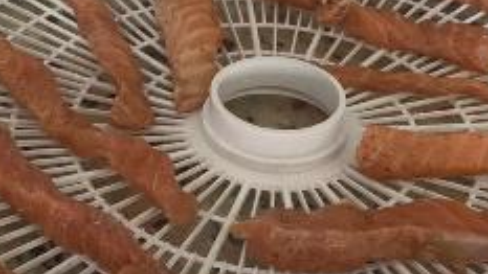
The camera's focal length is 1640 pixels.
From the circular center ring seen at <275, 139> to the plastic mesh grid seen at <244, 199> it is 1.0 in.
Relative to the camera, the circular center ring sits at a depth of 23.1 in.
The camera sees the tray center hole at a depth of 25.0 in.
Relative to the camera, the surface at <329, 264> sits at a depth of 21.5 in.
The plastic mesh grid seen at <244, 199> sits 22.8 in from the camera.
